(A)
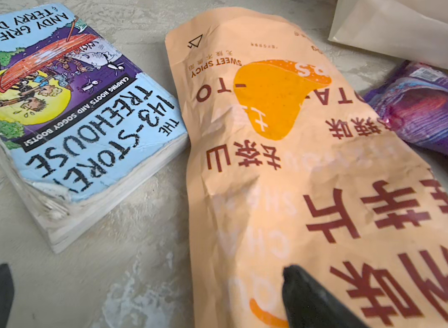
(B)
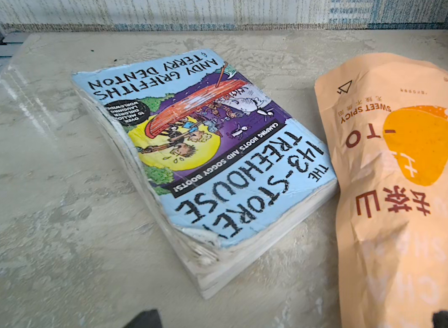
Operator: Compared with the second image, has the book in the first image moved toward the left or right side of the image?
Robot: Left
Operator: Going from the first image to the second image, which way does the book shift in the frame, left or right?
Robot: Right
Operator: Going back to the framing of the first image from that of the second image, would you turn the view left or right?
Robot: Right
